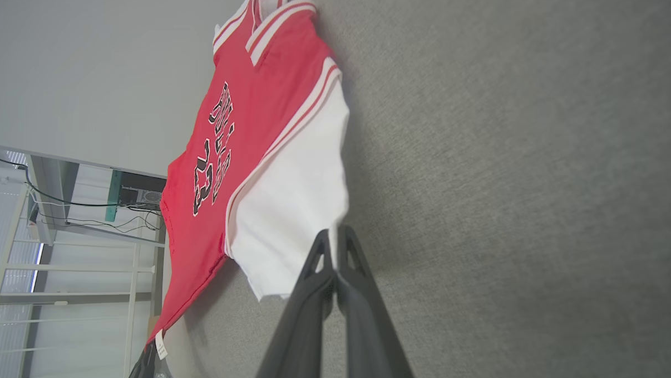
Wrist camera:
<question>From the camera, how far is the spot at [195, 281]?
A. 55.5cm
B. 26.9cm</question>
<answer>B</answer>
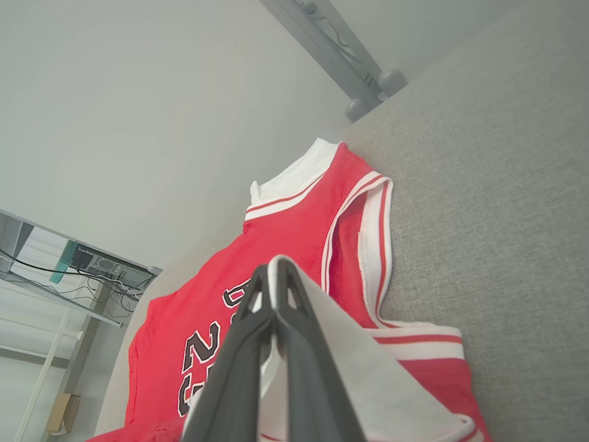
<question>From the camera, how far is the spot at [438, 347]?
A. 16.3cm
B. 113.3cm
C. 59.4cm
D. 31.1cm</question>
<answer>A</answer>
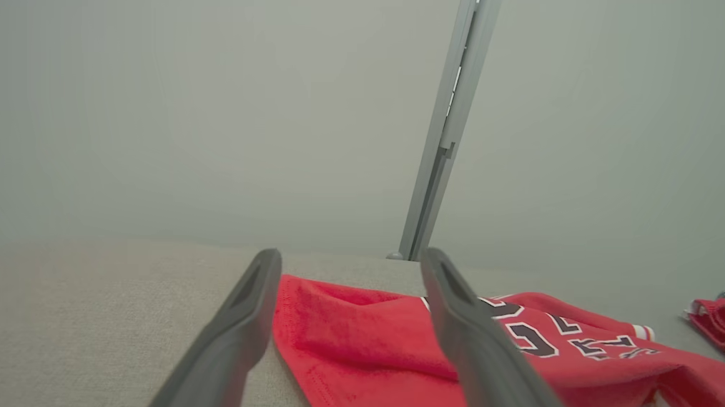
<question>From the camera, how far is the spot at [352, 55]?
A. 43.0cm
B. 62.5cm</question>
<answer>B</answer>
